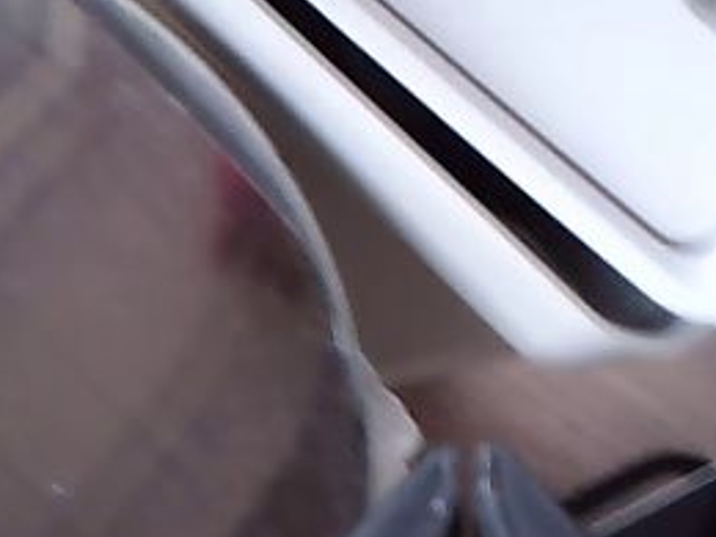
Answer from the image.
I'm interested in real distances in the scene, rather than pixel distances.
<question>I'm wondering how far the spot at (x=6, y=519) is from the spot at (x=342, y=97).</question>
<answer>Approx. 4.8 inches.</answer>
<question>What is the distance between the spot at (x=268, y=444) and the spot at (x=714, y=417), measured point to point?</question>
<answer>Approx. 33.4 inches.</answer>
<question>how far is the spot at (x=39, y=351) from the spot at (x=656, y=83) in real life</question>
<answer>Approx. 7.0 inches.</answer>
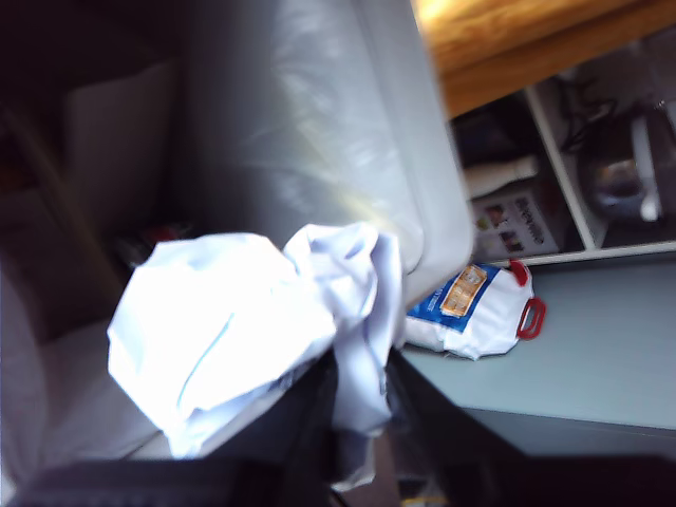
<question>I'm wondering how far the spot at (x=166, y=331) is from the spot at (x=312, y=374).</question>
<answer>Approx. 1.4 inches.</answer>
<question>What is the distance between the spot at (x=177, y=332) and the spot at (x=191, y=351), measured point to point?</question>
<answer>Approx. 0.2 inches.</answer>
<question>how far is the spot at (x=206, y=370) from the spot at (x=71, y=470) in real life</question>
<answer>Approx. 2.0 inches.</answer>
